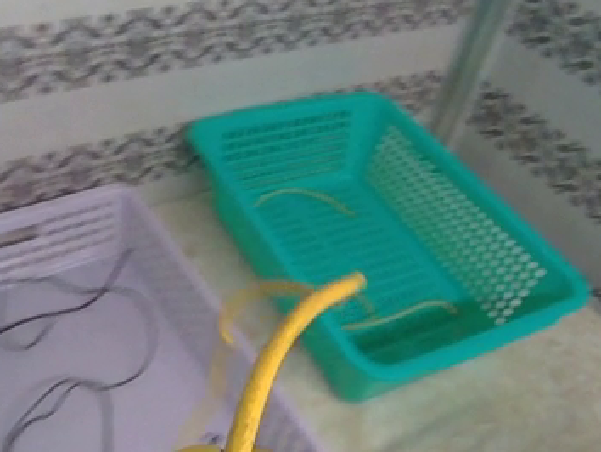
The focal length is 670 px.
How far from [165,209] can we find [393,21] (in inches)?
13.37

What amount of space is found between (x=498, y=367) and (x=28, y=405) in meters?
0.45

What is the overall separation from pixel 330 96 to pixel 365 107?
48 mm

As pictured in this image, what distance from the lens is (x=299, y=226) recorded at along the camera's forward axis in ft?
2.51

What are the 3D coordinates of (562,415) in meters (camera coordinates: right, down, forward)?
(0.245, 0.178, 0.654)

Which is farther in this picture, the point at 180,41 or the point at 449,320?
the point at 449,320

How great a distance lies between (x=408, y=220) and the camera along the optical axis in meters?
0.79

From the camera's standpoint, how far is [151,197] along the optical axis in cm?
74.2

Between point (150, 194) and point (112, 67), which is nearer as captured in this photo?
point (112, 67)

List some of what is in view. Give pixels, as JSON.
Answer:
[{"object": "yellow cable", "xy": [265, 378]}]

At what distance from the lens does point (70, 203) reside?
606mm

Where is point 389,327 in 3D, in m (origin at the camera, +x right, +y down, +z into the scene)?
(0.088, 0.101, 0.682)

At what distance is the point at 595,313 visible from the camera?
0.77 metres

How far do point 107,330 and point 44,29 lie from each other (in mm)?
271

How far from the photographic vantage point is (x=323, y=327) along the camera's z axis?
0.54 m

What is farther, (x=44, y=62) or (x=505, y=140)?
(x=505, y=140)

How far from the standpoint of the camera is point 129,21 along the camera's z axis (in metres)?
0.58

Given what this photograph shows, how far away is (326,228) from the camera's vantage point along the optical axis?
2.532 feet
